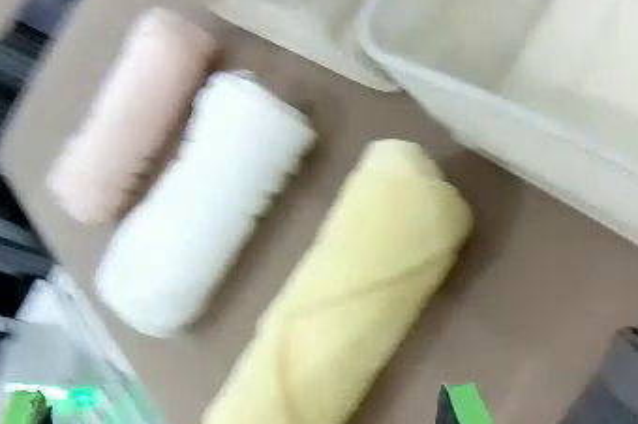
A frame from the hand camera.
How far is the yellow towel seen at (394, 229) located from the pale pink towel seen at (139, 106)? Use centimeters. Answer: 30.8
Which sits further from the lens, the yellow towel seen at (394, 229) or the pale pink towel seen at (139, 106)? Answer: pale pink towel
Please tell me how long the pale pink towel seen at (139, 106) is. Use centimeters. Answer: 20.9
